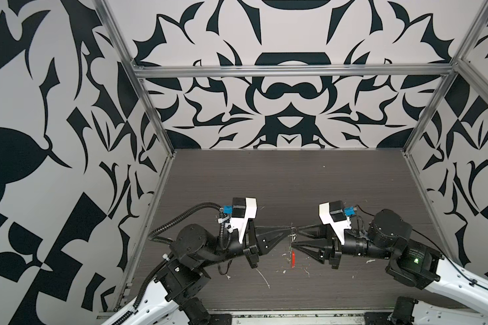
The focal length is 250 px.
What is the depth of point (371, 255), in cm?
52.0
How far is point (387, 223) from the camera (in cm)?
46.3
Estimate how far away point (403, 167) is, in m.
1.196
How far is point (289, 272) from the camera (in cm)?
86.1
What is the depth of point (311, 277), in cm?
85.0
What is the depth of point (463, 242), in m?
0.913
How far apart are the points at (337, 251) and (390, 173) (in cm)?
80.0
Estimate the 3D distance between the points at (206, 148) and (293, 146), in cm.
44.0
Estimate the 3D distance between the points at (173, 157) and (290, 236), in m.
0.908
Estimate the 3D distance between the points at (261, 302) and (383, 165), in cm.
82.7
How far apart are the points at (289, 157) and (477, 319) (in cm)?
88.9
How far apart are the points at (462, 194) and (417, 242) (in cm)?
56.6
